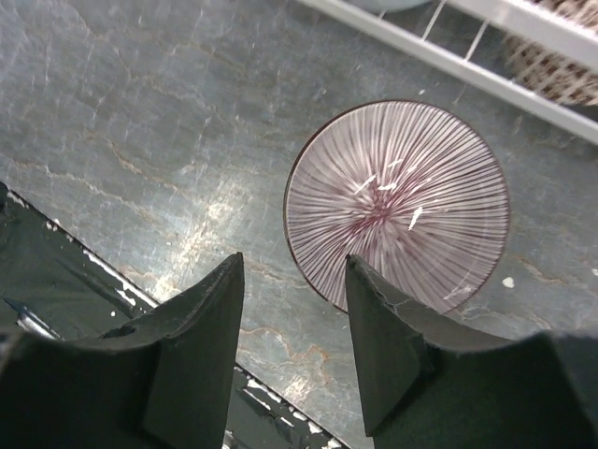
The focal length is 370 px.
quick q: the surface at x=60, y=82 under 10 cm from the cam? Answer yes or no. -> No
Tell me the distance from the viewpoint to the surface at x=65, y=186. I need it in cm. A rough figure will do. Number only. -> 25
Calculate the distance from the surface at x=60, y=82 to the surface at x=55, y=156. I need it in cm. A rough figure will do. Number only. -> 5
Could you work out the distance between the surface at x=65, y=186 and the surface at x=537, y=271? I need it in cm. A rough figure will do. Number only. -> 32
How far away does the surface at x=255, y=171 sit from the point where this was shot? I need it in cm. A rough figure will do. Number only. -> 24
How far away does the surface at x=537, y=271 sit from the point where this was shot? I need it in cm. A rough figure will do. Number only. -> 23
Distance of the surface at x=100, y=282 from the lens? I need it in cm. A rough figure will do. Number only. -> 25
